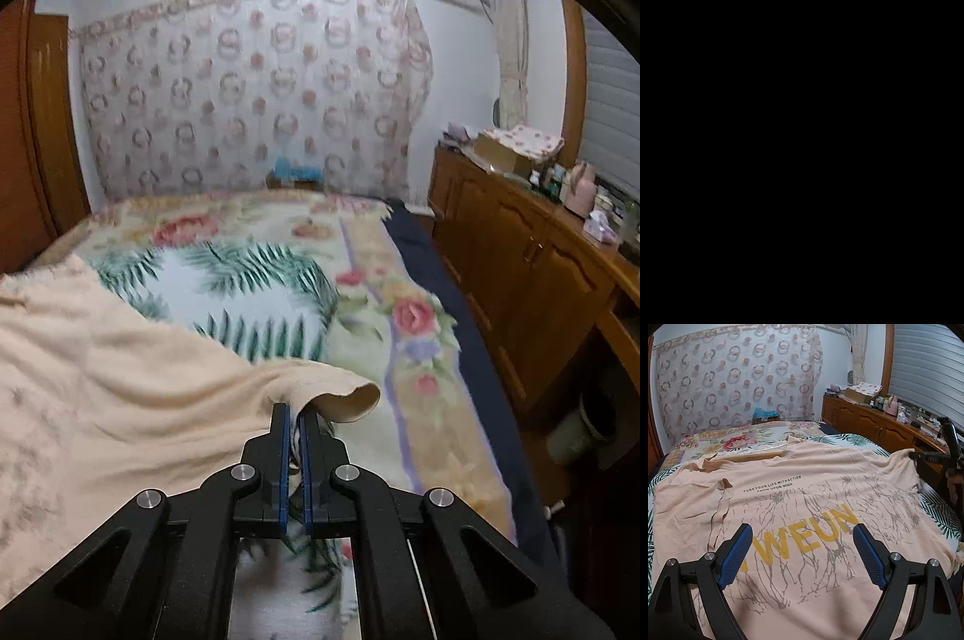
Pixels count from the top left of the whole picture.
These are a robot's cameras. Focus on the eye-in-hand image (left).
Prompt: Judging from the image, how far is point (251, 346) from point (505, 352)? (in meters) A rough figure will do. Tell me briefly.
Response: Going straight from point (251, 346) to point (505, 352) covers 1.30 meters.

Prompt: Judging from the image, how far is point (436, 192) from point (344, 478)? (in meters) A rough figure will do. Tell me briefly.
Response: Going straight from point (436, 192) to point (344, 478) covers 2.09 meters.

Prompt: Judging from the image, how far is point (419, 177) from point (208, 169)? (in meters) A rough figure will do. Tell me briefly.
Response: Going straight from point (419, 177) to point (208, 169) covers 1.39 meters.

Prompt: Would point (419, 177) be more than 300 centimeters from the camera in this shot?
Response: nope

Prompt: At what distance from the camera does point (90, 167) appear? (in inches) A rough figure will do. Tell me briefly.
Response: Relative to the camera, point (90, 167) sits at a depth of 61 inches.

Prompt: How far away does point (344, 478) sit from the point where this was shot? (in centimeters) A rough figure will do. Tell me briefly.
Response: In this image, the depth of point (344, 478) is roughly 8 centimeters.

